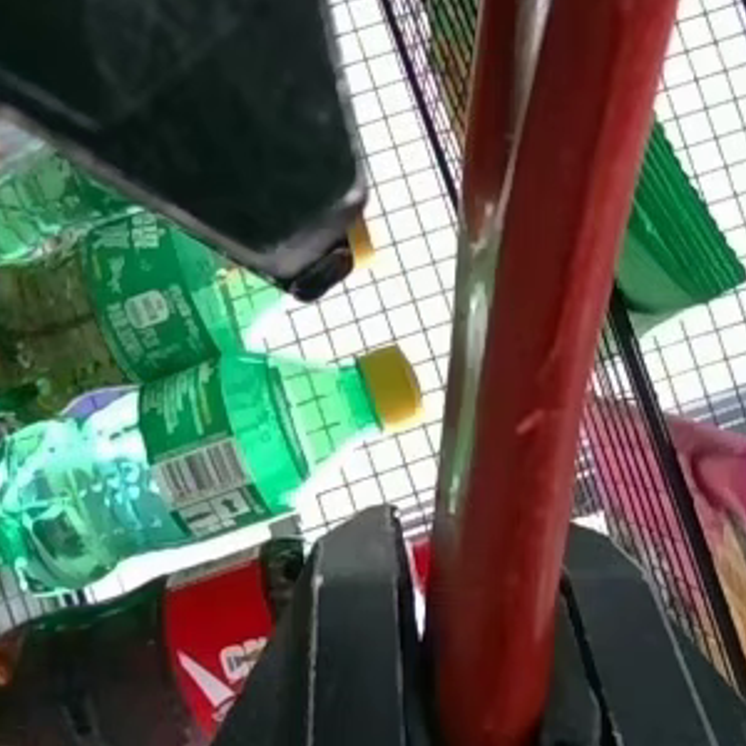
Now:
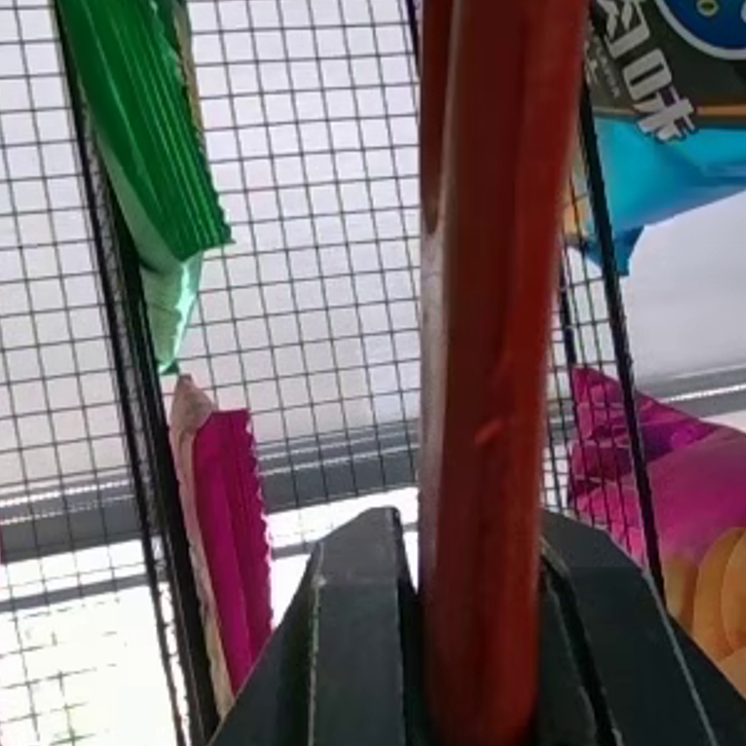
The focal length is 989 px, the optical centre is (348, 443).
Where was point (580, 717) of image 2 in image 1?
on the gripper
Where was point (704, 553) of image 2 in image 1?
out of view
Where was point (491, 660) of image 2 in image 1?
on the gripper
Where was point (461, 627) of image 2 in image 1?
on the gripper
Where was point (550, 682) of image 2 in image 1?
on the gripper
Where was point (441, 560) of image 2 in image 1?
on the gripper
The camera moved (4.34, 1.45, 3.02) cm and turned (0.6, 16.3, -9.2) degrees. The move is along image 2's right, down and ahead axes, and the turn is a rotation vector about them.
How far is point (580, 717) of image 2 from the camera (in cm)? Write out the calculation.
In image 1: it moves with the camera, so can't triangulate
Depth by eye: about 6.7 cm
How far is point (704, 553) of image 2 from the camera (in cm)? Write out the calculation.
In image 1: out of view, so can't triangulate
Depth by eye: about 26.7 cm
